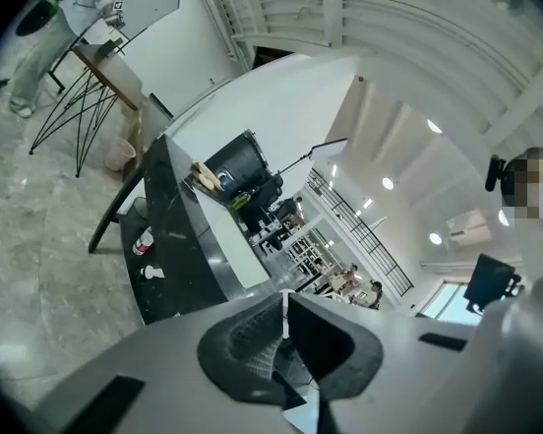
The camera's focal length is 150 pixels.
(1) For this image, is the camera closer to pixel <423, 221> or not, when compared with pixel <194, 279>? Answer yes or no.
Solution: no
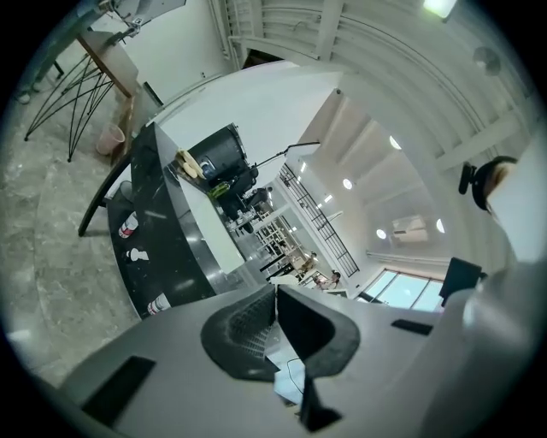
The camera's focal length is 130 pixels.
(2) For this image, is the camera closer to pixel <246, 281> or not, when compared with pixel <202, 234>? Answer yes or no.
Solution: no
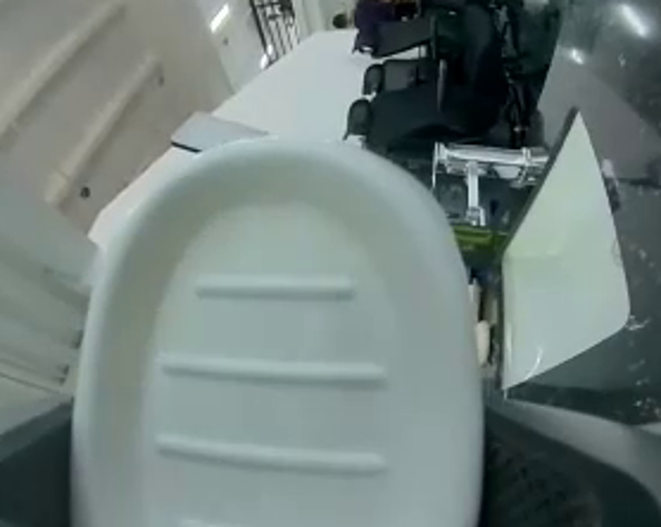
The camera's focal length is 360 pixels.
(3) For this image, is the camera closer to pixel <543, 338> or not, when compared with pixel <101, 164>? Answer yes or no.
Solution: yes
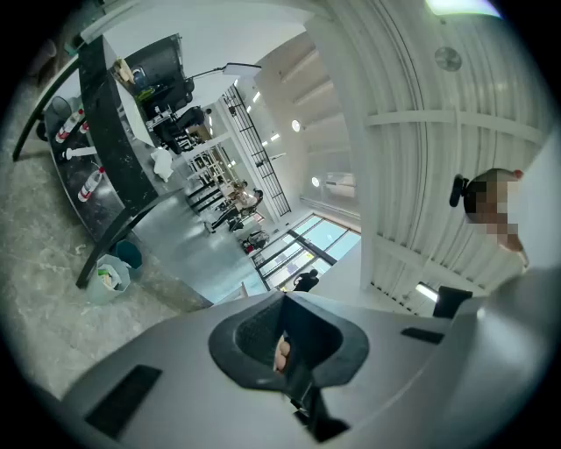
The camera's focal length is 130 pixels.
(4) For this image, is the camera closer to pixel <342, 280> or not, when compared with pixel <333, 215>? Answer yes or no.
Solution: yes
